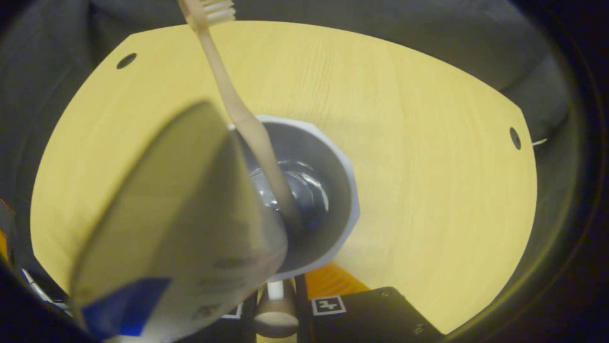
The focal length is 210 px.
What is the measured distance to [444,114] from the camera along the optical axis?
241mm

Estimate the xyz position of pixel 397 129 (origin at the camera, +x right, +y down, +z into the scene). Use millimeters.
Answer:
(117, -56, 229)

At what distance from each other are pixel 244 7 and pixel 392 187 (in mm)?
495

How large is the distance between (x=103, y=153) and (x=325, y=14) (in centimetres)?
50.7

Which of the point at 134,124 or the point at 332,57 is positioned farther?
the point at 332,57

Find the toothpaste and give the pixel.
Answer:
[183, 226]

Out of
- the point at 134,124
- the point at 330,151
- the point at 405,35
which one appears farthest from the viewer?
the point at 405,35

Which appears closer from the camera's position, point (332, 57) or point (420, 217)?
point (420, 217)

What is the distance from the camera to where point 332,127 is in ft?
0.739

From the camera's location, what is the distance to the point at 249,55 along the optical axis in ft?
0.842

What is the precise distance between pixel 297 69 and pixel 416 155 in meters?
0.202

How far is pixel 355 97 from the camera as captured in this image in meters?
0.239

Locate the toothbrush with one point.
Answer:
(233, 98)

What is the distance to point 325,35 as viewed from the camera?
0.927 feet

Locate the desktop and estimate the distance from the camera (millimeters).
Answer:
[405,143], 223 millimeters

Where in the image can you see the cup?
(333, 174)

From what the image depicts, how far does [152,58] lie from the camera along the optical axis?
248mm

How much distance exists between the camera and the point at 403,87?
0.252 m

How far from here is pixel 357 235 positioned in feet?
0.623

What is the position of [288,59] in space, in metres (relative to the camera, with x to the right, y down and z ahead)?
(-0.017, -0.185, 0.256)

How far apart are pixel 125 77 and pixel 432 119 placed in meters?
0.531
